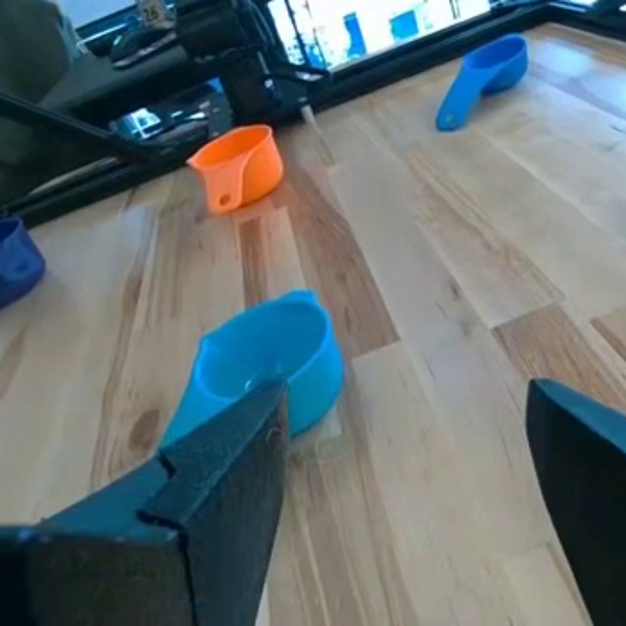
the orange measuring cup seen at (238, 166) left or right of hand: left
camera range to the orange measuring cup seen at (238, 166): 495 mm
